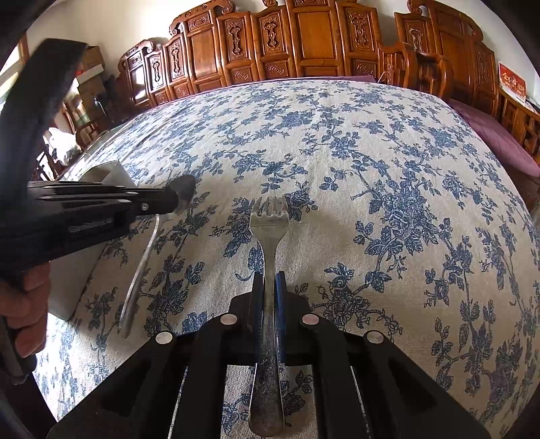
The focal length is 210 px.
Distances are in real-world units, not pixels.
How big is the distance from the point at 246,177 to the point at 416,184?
0.170 m

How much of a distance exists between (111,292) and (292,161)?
0.225 metres

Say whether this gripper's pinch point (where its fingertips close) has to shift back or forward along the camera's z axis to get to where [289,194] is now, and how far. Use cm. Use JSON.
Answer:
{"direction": "forward", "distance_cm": 4.9}

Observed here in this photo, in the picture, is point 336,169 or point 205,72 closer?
point 336,169

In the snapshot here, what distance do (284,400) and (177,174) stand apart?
0.257 m

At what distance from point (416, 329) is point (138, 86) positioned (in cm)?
205.1

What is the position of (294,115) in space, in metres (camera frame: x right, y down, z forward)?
(0.040, -0.174, 0.287)

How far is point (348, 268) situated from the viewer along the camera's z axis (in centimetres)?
12.7

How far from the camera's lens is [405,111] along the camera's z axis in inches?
10.43

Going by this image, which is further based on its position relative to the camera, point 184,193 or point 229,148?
point 229,148

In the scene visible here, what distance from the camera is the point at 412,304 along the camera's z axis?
0.101 m

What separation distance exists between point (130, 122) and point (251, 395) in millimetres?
906

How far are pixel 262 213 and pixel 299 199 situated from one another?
0.121ft

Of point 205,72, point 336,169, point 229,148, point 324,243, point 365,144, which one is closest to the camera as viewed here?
point 324,243

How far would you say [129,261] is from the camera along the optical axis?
16.6 cm

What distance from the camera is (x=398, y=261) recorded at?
0.398ft

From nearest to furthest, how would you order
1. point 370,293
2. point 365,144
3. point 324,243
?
1. point 370,293
2. point 324,243
3. point 365,144

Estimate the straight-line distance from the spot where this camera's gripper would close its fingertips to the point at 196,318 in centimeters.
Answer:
5.5

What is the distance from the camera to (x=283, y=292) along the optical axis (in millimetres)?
94

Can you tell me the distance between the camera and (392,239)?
132 mm

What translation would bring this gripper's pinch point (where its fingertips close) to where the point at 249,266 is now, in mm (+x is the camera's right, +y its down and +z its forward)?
(-15, -10, 13)

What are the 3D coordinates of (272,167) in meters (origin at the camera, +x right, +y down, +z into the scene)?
(0.004, -0.062, 0.207)

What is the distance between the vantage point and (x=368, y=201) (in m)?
0.157

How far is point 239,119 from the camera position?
0.314 m

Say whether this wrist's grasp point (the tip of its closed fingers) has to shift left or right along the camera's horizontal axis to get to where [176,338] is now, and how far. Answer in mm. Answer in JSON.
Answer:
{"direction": "left", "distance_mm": 35}

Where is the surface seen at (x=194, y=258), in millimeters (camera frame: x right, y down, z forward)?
(-58, 24, 155)
